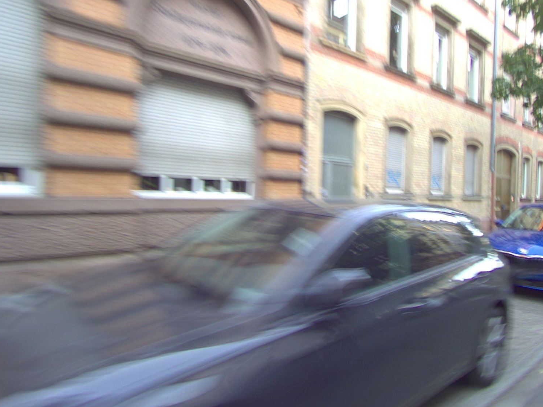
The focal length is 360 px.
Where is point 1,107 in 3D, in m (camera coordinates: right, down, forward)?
(-3.60, -1.24, 5.06)

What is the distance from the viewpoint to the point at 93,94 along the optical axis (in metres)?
5.41

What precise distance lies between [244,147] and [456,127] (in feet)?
27.3

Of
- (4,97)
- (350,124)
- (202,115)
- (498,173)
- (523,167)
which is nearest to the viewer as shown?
(4,97)

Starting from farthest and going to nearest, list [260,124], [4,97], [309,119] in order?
[309,119]
[260,124]
[4,97]

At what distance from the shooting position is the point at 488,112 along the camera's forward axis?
13.4 metres

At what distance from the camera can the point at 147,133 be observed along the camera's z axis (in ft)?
20.8

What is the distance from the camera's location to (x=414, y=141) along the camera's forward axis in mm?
10538

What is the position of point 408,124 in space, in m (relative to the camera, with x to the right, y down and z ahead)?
(4.01, -2.21, 10.29)

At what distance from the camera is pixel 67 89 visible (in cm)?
523

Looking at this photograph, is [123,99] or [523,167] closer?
[123,99]

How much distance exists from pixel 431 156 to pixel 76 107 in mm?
9676

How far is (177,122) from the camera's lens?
666 centimetres

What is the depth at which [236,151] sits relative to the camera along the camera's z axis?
7.41 m

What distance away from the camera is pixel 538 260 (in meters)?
5.26

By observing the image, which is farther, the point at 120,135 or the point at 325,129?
the point at 325,129

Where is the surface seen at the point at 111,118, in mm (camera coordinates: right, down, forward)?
(-2347, -1200, 5471)

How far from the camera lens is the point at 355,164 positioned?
29.8 feet

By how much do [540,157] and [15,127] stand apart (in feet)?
68.1

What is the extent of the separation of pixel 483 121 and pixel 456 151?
242 centimetres

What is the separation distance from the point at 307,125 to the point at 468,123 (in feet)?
25.5

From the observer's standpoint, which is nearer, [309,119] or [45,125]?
[45,125]

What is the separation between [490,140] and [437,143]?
3649 millimetres
